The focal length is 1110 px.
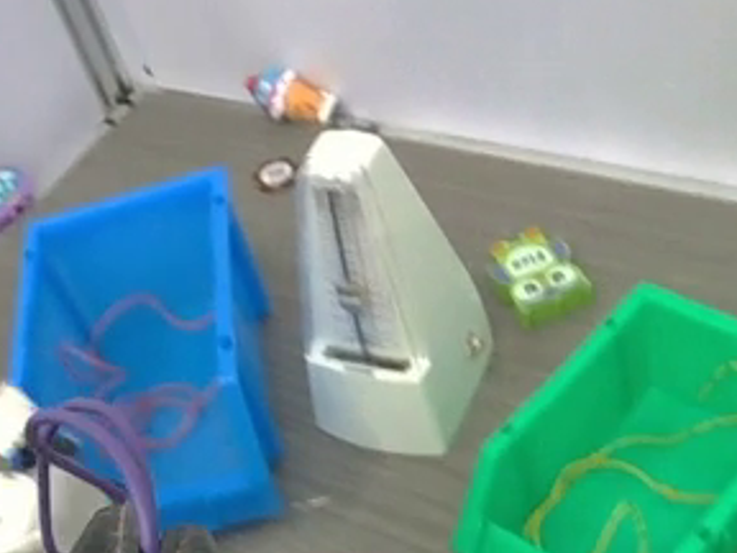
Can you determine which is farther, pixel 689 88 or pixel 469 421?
pixel 689 88

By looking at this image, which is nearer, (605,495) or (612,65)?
(605,495)

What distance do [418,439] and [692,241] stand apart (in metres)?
0.23

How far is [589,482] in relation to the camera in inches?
25.99

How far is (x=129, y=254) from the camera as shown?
80.1 centimetres

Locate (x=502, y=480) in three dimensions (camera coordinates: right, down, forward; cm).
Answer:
(7.0, 11.1, 61.1)

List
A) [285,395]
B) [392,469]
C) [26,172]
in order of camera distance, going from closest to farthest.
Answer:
[392,469] < [285,395] < [26,172]

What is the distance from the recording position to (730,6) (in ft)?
2.43

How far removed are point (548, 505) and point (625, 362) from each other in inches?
3.62

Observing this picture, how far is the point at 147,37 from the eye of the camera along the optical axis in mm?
1061

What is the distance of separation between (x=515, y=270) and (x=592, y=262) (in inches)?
2.17

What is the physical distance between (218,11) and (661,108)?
1.269 feet

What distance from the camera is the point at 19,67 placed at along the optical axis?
103.3 centimetres

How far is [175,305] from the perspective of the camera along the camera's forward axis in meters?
0.83

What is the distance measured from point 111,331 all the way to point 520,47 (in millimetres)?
360

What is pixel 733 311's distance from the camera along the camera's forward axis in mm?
736

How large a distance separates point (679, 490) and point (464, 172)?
328 millimetres

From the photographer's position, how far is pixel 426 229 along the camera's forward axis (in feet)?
2.17

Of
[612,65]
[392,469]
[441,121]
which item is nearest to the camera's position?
[392,469]

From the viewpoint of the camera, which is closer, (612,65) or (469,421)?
(469,421)

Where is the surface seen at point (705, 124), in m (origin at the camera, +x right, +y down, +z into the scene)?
(0.220, -0.098, 0.809)

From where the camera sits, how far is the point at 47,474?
0.34 metres

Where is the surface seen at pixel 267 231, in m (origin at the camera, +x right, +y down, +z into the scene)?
(-0.083, -0.035, 0.891)
